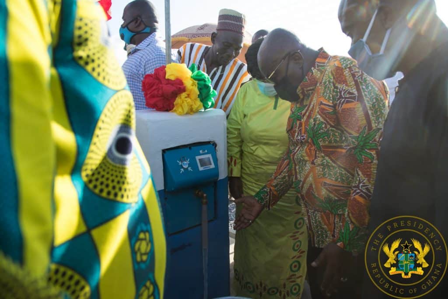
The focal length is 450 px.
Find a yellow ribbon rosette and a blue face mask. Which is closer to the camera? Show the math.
Yellow ribbon rosette: at (190, 92), depth ≈ 187.2 cm
Blue face mask: at (131, 34), depth ≈ 252.4 cm
Compare the depths: 187.2 < 252.4
Closer to the camera: yellow ribbon rosette
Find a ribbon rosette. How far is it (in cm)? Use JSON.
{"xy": [178, 89], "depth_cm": 184.6}
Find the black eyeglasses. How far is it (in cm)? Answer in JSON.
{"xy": [280, 64], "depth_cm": 182.2}
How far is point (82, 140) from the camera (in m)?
0.903
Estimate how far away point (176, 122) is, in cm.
182.1
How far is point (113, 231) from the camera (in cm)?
94.5
